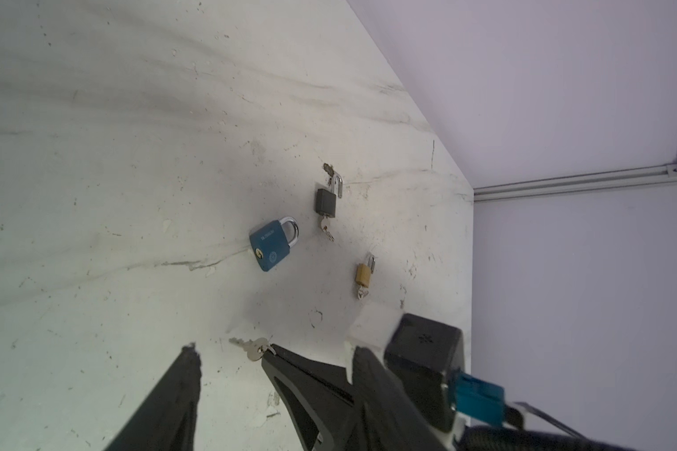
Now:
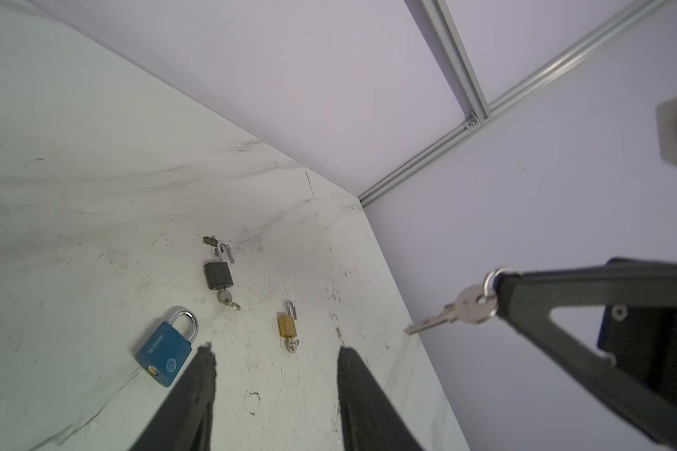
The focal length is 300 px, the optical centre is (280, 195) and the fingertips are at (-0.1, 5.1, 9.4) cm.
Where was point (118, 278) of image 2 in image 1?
[254, 167]
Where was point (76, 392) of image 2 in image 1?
[208, 240]
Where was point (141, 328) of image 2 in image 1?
[258, 216]
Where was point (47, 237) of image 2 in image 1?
[217, 109]
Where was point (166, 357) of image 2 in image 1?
[271, 249]
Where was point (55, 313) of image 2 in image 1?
[209, 174]
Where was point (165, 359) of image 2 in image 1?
[270, 250]
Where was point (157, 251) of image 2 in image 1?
[286, 158]
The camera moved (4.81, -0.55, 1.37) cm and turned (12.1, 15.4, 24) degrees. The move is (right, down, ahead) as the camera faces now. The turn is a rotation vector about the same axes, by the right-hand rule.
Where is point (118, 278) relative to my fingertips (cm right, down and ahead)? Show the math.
In image 1: (254, 167)
Lens distortion: small
Without the rotation = (254, 167) rotated by (-12.1, -15.4, -24) degrees = (174, 261)
Shift in x = 174 − 118 = 56 px
Pixels from centre = 174 − 280 = -106 px
Depth = (focal length × move right − pixels from centre × move ahead) / shift = (300 × 4.81 − (-106) × 1.37) / 56 = (1443 − (-145.22)) / 56 = 1588.22 / 56 = 28.4 cm
Right of the camera ≈ -15.4 cm
Down from the camera ≈ 7.4 cm
Offset = (right, down, depth) − fingertips = (-15.4, 7.4, 28.4) − (-0.1, 5.1, 9.4) = (-15.3, 2.3, 19.0) cm
Would the fingertips close on that exact spot? no
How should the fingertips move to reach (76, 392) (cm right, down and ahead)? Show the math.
In image 1: (208, 240)
Lens distortion: small
Without the rotation = (208, 240) rotated by (-12.1, -15.4, -24) degrees = (153, 364)
Shift in x = 153 − 76 = 77 px
Pixels from centre = 153 − 280 = -127 px
Depth = (focal length × move right − pixels from centre × move ahead) / shift = (300 × 4.81 − (-127) × 1.37) / 77 = (1443 − (-173.99)) / 77 = 1616.99 / 77 = 21.0 cm
Right of the camera ≈ -14.3 cm
Down from the camera ≈ 13.0 cm
Offset = (right, down, depth) − fingertips = (-14.3, 13.0, 21.0) − (-0.1, 5.1, 9.4) = (-14.2, 7.9, 11.6) cm
Would the fingertips close on that exact spot? no
